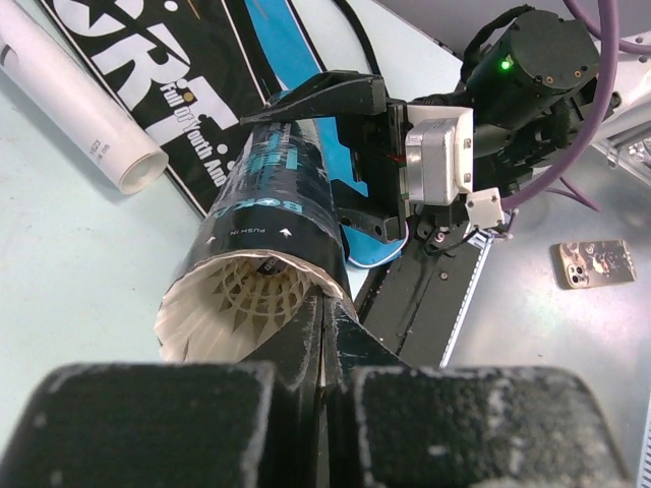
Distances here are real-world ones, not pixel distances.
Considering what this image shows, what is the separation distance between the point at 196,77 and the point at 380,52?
0.300m

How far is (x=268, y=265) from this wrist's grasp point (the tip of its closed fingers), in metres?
0.051

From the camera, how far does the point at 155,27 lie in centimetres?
51.0

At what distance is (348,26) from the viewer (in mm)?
630

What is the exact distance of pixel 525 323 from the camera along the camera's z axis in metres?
0.577

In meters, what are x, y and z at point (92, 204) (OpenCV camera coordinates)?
(-0.274, -0.049, 0.456)

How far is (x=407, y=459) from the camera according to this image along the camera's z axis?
0.030 metres

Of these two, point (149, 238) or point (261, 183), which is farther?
point (149, 238)

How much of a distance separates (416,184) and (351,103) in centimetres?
7.4

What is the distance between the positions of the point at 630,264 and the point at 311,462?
76.5cm

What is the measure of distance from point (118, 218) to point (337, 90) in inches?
13.02

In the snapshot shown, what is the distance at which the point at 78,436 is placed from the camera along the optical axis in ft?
0.102

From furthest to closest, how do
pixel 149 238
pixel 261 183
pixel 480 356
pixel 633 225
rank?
pixel 633 225 → pixel 480 356 → pixel 149 238 → pixel 261 183

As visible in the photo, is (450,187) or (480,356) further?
(480,356)

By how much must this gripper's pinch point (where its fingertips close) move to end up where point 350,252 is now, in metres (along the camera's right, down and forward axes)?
(0.029, -0.011, 0.357)

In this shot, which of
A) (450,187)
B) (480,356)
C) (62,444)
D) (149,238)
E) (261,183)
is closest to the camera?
(62,444)

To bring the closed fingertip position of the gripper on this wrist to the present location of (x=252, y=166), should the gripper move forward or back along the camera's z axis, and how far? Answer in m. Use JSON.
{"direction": "forward", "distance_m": 0.044}

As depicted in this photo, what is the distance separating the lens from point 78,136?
0.428 m

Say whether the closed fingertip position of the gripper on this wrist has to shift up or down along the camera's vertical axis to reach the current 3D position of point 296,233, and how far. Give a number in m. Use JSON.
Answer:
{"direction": "up", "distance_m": 0.022}

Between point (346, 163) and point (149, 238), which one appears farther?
point (346, 163)

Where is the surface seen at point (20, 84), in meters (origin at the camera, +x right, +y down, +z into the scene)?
(-0.337, -0.178, 0.431)

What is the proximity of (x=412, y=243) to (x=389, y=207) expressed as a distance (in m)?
0.277

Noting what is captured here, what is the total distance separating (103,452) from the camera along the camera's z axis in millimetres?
30

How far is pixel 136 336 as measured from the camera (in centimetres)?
43.5

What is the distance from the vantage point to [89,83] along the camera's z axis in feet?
1.444

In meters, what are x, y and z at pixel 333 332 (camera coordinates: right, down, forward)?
(0.001, 0.021, 0.097)

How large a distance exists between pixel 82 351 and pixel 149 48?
375mm
